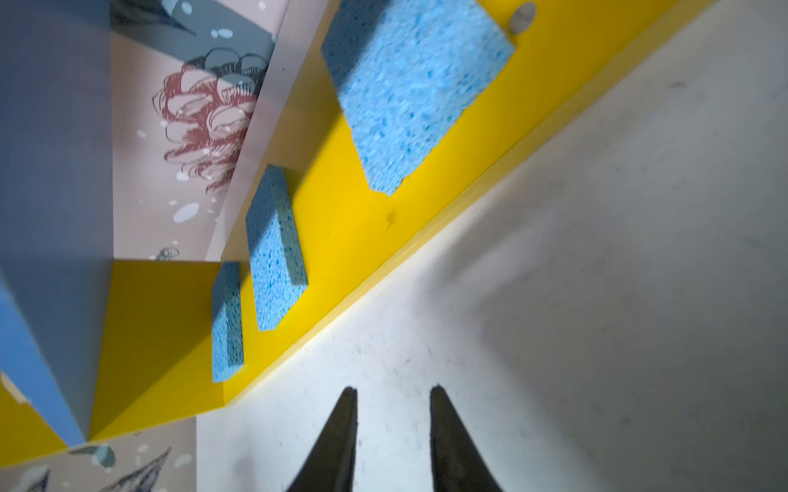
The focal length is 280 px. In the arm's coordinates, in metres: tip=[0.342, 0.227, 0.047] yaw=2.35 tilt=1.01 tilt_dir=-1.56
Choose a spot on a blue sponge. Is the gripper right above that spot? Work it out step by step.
Blue sponge: at (414, 55)
Going straight down, the gripper lands at: (459, 379)
Gap right in the picture: about 0.003 m
Gap up in the picture: about 0.128 m
Picture right, in the arm's axes = (cos(yaw), sin(yaw)) = (cos(2.35), sin(2.35)) = (-0.703, 0.711)
Picture up, in the arm's axes = (-sin(yaw), cos(yaw)) = (-0.711, -0.703)
Move = gap right * picture right + gap up * picture up = 0.003 * (-0.703, 0.711) + 0.128 * (-0.711, -0.703) = (-0.093, -0.088) m
Goal = tip + move = (0.342, 0.227) + (-0.093, -0.088) = (0.249, 0.139) m
Length of the move = sqrt((-0.093)^2 + (-0.088)^2) = 0.128 m
Lined up (within 0.02 m)? 0.128 >= 0.02, so no
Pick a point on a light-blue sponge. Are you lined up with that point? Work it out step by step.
Light-blue sponge: at (225, 294)
Going straight down, the gripper lands at: (459, 379)
Gap right in the picture: about -0.304 m
Gap up in the picture: about 0.031 m
Picture right, in the arm's axes = (cos(yaw), sin(yaw)) = (cos(2.35), sin(2.35)) = (-0.703, 0.711)
Picture up, in the arm's axes = (-sin(yaw), cos(yaw)) = (-0.711, -0.703)
Move = gap right * picture right + gap up * picture up = -0.304 * (-0.703, 0.711) + 0.031 * (-0.711, -0.703) = (0.192, -0.238) m
Goal = tip + move = (0.342, 0.227) + (0.192, -0.238) = (0.534, -0.011) m
Length of the move = sqrt(0.192^2 + (-0.238)^2) = 0.306 m
Lined up (within 0.02 m)? 0.306 >= 0.02, so no
